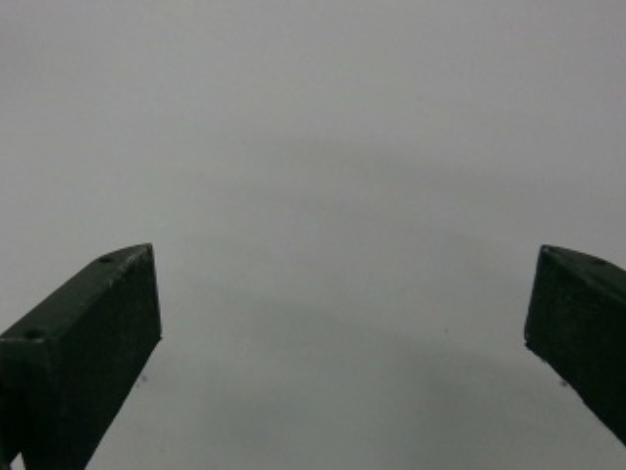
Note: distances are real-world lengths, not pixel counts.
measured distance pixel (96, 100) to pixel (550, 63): 200mm
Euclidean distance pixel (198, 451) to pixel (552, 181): 148mm
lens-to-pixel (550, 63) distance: 193mm
